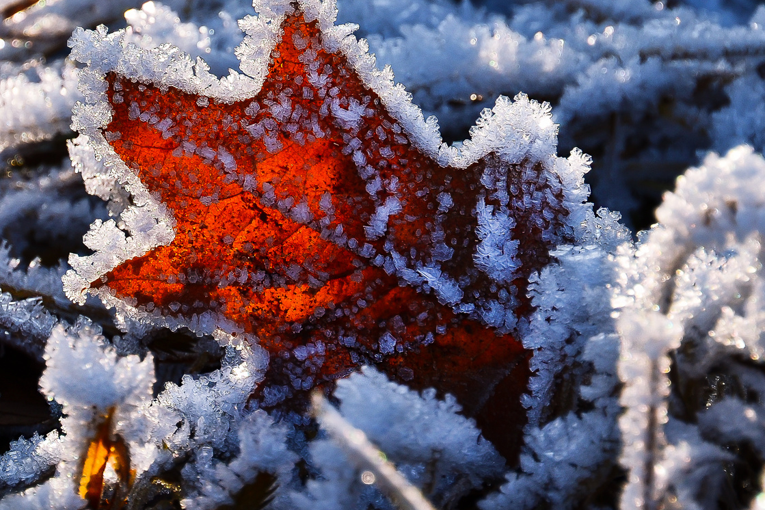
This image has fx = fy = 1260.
the spot at pixel <557, 78> distance from the frost-covered maple leaf at <325, 208>: 2 in
the spot at pixel <557, 306> distance from the spot at pixel <320, 279>: 1 in
camera depth of the frost-covered maple leaf at <325, 208>: 5 in
closer: the spot at pixel <556, 355> or the spot at pixel <557, 78>: the spot at pixel <556, 355>
the spot at pixel <320, 279> depth estimate: 5 in
the spot at pixel <557, 306> camera range: 5 in
